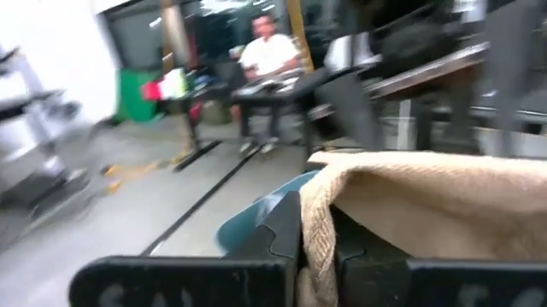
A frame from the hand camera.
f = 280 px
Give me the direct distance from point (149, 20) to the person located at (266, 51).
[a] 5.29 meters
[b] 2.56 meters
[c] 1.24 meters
[b] 2.56 meters
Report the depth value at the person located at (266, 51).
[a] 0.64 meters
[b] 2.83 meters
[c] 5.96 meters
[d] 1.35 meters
[b] 2.83 meters
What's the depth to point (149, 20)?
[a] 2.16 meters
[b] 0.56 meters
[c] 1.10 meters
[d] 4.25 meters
[d] 4.25 meters
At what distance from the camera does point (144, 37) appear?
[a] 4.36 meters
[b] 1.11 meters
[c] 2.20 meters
[a] 4.36 meters
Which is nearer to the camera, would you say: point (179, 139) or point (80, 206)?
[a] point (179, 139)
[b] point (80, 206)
[b] point (80, 206)
